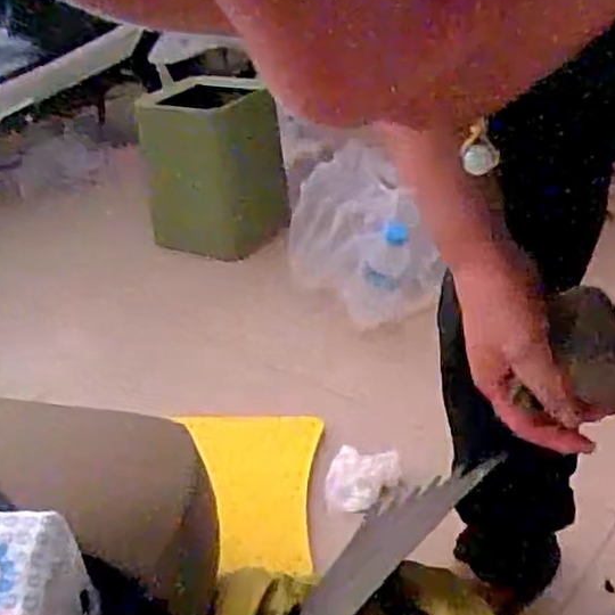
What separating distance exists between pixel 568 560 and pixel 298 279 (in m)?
0.632

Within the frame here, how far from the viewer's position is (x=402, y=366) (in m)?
1.301

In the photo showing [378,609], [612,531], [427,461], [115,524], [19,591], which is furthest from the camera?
[427,461]

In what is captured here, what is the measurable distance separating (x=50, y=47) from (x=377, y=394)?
1188 millimetres

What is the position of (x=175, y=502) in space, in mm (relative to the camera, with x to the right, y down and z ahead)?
(-131, 194, 769)

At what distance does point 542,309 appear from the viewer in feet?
1.549

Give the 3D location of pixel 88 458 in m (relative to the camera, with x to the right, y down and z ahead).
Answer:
(-0.214, 0.147, 0.753)

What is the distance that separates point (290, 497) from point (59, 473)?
29.6 cm

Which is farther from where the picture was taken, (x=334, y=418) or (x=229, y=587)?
(x=334, y=418)

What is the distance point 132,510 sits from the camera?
0.745m

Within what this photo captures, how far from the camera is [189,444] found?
803mm

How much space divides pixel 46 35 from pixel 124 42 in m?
0.195

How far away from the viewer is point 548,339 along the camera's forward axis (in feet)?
1.528

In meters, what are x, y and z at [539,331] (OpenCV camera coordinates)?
(0.139, 0.015, 0.466)

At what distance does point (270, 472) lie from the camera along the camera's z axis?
36.00 inches

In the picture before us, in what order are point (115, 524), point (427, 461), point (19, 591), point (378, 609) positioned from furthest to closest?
1. point (427, 461)
2. point (115, 524)
3. point (378, 609)
4. point (19, 591)

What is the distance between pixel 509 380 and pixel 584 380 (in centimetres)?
4.6

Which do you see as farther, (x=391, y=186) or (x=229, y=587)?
(x=391, y=186)

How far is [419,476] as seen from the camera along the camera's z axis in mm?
1224

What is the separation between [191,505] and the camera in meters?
0.774

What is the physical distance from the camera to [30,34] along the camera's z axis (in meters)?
1.805

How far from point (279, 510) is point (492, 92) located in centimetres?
54.5
